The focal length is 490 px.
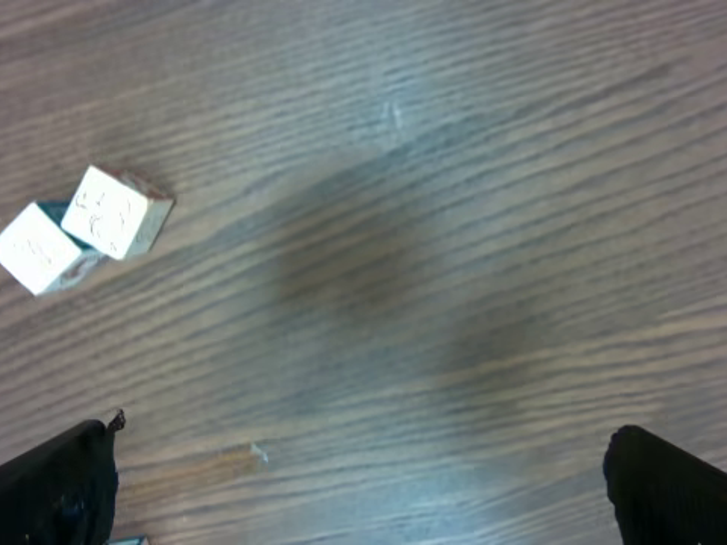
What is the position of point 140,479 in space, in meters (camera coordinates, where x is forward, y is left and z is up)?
(0.262, 0.118, -0.110)

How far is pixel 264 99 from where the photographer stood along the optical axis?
0.230m

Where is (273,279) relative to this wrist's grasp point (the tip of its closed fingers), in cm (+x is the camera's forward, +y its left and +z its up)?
(14.9, 4.6, 3.1)

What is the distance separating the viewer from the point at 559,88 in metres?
0.226

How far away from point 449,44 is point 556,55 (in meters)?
0.050

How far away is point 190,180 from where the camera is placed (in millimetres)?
237

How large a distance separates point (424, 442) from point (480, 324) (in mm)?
69

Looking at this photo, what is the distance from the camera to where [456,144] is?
23.2 cm

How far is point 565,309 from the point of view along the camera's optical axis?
243 mm

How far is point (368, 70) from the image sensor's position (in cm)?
22.7

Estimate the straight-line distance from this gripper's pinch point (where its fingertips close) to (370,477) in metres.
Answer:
0.180

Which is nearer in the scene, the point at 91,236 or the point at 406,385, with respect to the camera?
the point at 91,236

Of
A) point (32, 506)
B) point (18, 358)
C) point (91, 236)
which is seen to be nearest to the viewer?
point (32, 506)

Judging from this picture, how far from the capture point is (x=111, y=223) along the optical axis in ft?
0.692

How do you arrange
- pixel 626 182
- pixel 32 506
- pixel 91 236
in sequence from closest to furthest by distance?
pixel 32 506
pixel 91 236
pixel 626 182

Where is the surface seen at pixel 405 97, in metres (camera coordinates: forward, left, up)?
(0.229, -0.020, 0.082)

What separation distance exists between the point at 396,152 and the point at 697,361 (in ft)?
0.610

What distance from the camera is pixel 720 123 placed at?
8.94 inches

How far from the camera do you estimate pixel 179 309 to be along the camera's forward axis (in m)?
0.247

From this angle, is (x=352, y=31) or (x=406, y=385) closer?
(x=352, y=31)

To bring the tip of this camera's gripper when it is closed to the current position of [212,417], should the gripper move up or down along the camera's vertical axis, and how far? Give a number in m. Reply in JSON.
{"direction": "down", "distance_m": 0.040}

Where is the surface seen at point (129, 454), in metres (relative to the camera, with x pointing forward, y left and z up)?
(0.260, 0.123, -0.096)

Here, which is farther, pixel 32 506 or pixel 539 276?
pixel 539 276

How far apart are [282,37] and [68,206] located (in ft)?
0.417

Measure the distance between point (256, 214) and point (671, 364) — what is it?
222 mm

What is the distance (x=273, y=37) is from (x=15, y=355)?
0.672 ft

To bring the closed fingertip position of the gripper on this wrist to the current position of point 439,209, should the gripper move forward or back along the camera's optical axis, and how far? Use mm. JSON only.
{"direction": "forward", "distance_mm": 142}
